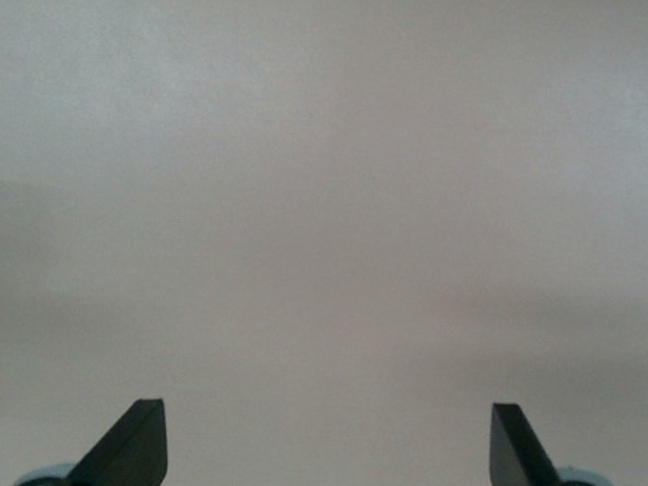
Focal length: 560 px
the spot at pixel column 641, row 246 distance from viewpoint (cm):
55.3
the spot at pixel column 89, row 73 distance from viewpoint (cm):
56.9
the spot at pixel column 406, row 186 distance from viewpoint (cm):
56.2
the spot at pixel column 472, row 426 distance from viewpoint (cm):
58.9
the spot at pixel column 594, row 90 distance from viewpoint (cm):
53.6
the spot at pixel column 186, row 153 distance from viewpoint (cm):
57.3
